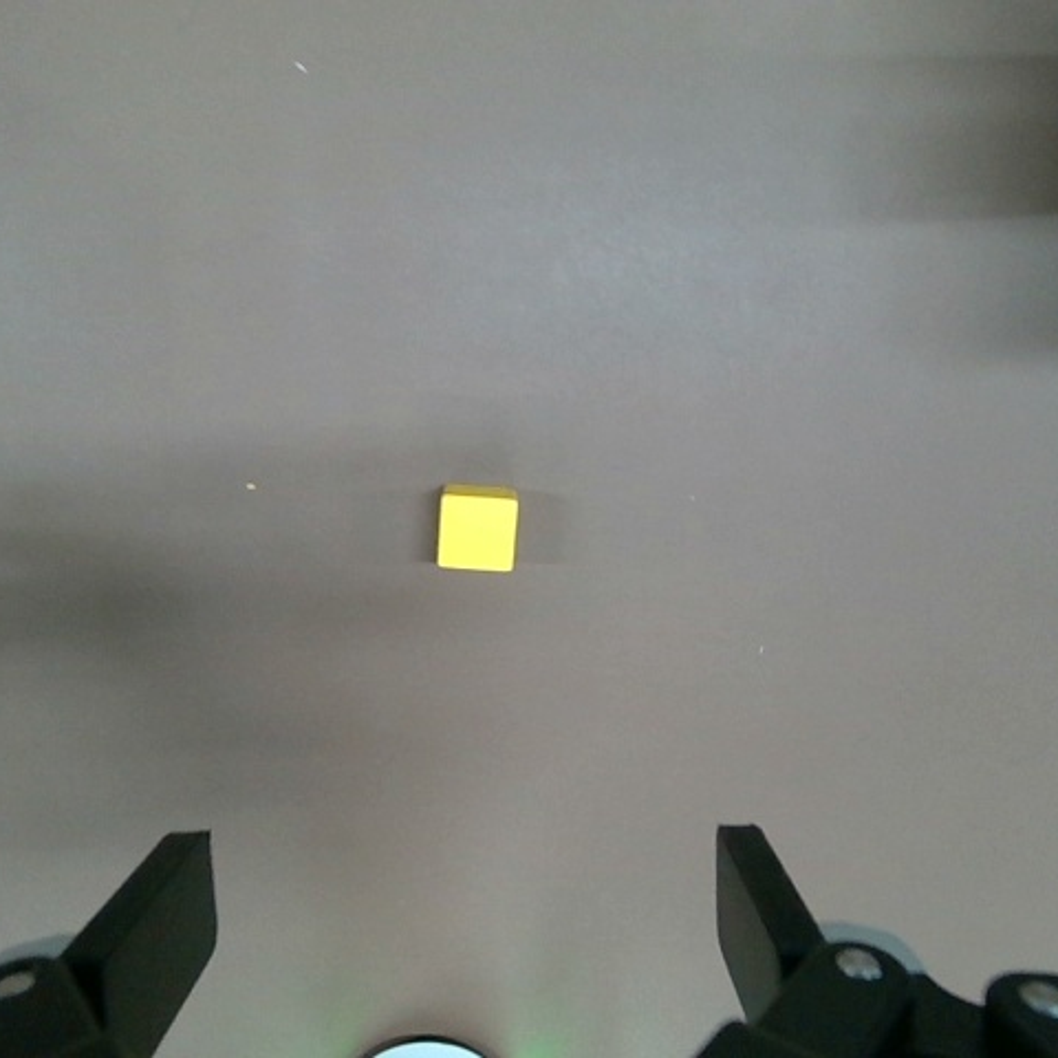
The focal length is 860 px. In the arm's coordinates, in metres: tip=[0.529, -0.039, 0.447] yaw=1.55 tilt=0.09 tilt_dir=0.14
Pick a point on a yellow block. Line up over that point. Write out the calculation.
Yellow block: at (477, 512)
Spot straight below the gripper: (492, 499)
Gap right in the image ≈ -0.010 m
Gap up in the image ≈ -0.008 m
Image right, in the arm's axes = (cos(yaw), sin(yaw)) = (cos(1.55), sin(1.55)) = (0.021, 1.000)
Image up, in the arm's axes = (-sin(yaw), cos(yaw)) = (-1.000, 0.021)
Move = gap right × image right + gap up × image up = -0.010 × (0.021, 1.000) + (-0.008) × (-1.000, 0.021) = (0.008, -0.010) m
Goal = tip + move = (0.529, -0.039) + (0.008, -0.010) = (0.537, -0.049) m
Distance to move = √(0.008² + (-0.010)²) = 0.013 m
Lined up before the move (within 0.02 m)? 0.013 < 0.02, so yes
